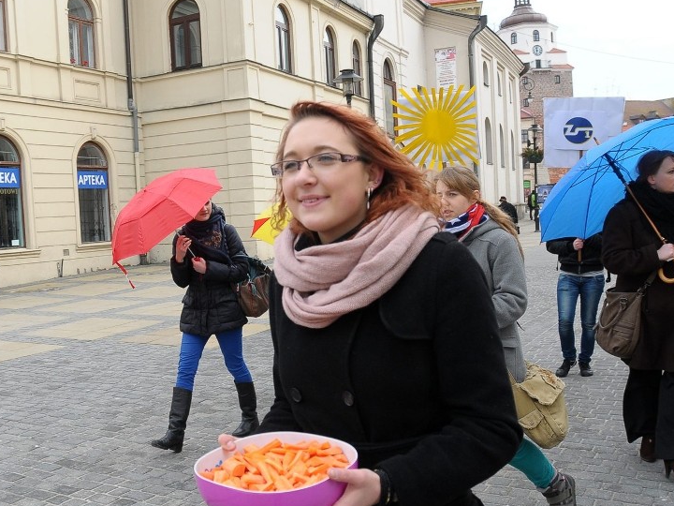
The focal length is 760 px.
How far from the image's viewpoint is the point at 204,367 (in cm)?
903

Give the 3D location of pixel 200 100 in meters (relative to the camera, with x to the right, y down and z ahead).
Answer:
(-4.04, -4.52, 22.57)

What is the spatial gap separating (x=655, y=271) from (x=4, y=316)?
12417 millimetres

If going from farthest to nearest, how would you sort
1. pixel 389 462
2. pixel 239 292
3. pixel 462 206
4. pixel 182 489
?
1. pixel 239 292
2. pixel 182 489
3. pixel 462 206
4. pixel 389 462

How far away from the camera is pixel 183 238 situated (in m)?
5.90

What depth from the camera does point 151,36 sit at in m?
23.2

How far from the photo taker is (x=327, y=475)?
1553 millimetres

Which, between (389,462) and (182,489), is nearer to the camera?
(389,462)

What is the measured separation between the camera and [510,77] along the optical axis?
52.5 meters

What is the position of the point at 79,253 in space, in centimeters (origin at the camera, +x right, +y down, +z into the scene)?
(-708, 1, 2093)

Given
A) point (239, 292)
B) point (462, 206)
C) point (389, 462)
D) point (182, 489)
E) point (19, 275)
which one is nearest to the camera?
point (389, 462)

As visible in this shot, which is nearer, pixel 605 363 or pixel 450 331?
pixel 450 331

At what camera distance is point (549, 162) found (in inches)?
386

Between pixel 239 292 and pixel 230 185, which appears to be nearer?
pixel 239 292

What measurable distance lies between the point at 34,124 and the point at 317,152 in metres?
19.6

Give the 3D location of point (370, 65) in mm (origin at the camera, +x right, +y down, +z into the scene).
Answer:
(1322, -7448, 29972)

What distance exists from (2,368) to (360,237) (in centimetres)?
869

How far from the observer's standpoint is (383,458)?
179cm

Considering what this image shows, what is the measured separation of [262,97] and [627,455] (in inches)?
740

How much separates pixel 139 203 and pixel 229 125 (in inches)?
666

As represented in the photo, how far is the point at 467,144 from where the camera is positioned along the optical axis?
6325 mm

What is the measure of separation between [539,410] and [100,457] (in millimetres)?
3493

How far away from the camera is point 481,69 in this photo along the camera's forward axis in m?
42.5
